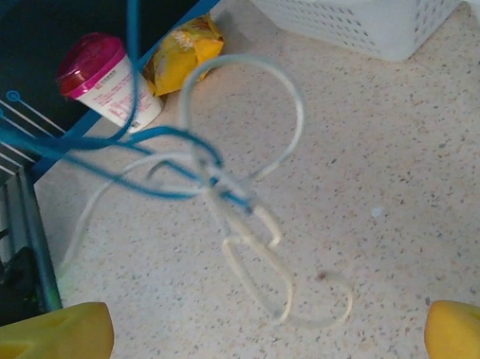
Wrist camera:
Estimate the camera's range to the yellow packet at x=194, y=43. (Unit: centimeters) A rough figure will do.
46 cm
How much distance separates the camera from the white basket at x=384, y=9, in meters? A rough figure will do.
0.26 m
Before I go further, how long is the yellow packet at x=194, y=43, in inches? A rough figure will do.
5 in
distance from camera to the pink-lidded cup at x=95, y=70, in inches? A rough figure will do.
16 in
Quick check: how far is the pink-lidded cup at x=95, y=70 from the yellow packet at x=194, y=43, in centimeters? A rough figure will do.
12 cm
